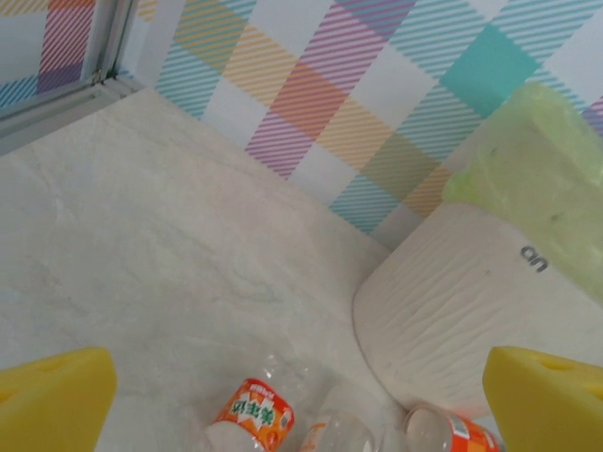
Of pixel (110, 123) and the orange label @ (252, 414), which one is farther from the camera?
Pixel (110, 123)
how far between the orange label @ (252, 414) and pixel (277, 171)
42.4 cm
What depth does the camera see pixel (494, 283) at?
32.5 cm
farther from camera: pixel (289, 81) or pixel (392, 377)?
Pixel (289, 81)
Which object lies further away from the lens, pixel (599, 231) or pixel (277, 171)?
Pixel (277, 171)
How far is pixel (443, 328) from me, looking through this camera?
36.7 cm
